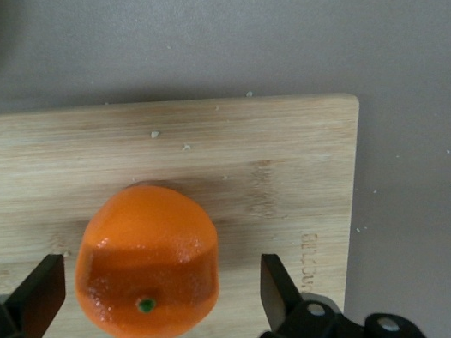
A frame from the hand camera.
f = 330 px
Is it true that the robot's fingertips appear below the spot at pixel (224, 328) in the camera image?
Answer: no
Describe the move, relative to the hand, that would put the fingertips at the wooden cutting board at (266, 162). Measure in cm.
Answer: 5.7cm right / 4.5cm up / 2.9cm forward
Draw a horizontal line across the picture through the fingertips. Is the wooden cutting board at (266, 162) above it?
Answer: yes
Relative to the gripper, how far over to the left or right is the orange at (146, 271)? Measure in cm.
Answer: 0.6cm left
